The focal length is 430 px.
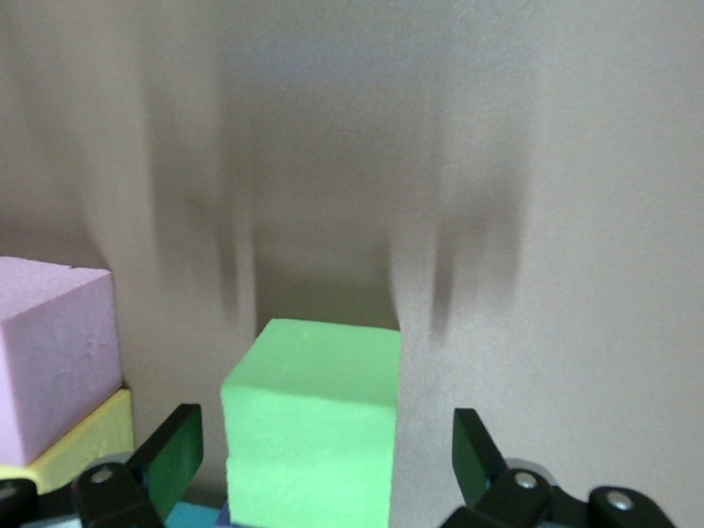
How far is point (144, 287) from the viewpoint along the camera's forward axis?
7.95 inches

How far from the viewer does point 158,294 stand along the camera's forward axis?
0.663ft

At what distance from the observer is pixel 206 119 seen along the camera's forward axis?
17.6cm

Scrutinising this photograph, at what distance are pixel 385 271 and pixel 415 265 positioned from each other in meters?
0.01

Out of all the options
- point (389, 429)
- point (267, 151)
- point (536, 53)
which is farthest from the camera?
point (267, 151)

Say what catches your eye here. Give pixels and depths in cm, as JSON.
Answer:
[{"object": "yellow block", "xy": [77, 441], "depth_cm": 18.7}, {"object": "pink block", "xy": [55, 352], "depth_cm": 17.5}]

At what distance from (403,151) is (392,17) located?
4.8 centimetres

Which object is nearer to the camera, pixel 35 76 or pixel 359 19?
pixel 359 19

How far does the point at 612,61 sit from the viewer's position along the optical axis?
0.15 metres

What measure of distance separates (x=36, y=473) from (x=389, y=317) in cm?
15.6

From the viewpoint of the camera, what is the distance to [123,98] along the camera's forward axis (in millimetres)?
177

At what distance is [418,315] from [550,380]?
66 millimetres

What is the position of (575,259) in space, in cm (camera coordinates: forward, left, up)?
(17.3, -9.0, 0.4)

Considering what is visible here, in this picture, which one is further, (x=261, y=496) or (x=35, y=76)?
(x=35, y=76)

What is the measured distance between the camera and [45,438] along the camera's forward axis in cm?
17.4

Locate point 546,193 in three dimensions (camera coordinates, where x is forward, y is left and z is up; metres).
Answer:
(0.167, -0.075, 0.030)

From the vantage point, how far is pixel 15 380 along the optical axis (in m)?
0.16

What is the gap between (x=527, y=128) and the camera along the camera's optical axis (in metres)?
0.16
